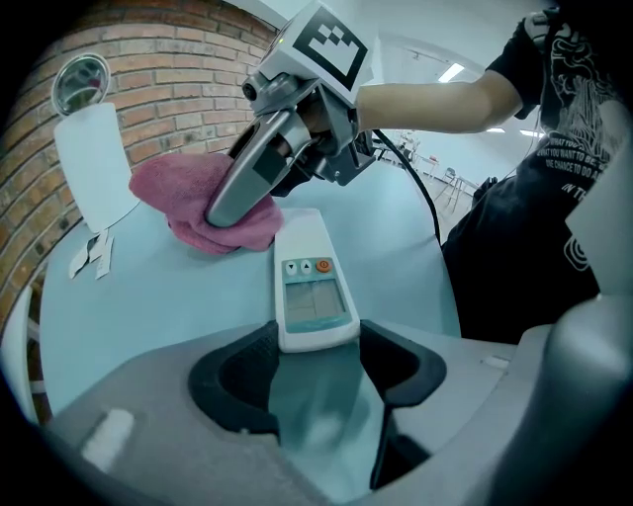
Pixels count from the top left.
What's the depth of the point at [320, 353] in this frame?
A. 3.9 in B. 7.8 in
A
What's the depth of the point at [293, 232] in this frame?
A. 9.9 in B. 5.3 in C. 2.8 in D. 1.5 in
B
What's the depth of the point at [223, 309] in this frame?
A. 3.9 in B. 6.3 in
A
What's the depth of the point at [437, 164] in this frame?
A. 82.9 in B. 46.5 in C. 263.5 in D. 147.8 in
D
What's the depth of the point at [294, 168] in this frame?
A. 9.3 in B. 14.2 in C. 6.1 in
C
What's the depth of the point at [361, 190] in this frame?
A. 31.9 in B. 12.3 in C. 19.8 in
B
